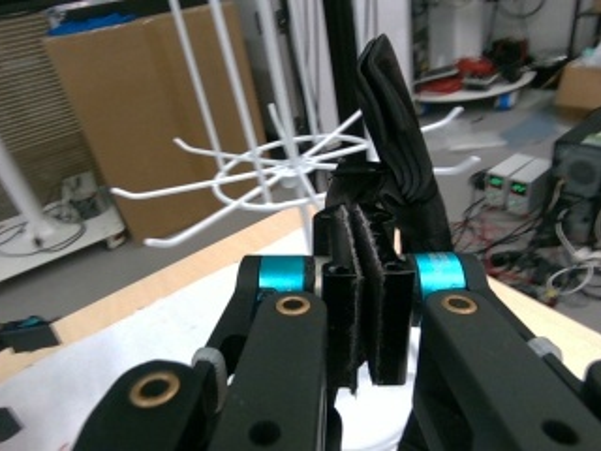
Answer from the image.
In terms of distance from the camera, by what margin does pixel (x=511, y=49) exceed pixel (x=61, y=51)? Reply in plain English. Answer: The gap is 1.31 metres.
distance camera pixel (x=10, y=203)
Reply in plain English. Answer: 2.20 metres.
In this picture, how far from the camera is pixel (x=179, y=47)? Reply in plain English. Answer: Somewhere near 1.68 metres.
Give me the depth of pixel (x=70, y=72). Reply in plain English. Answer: I'd say 1.50 metres.
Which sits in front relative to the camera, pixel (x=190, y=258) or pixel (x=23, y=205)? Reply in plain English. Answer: Pixel (x=190, y=258) is nearer the lens.
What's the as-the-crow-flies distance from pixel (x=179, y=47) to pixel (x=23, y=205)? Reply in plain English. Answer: About 1.00 metres, straight-line.
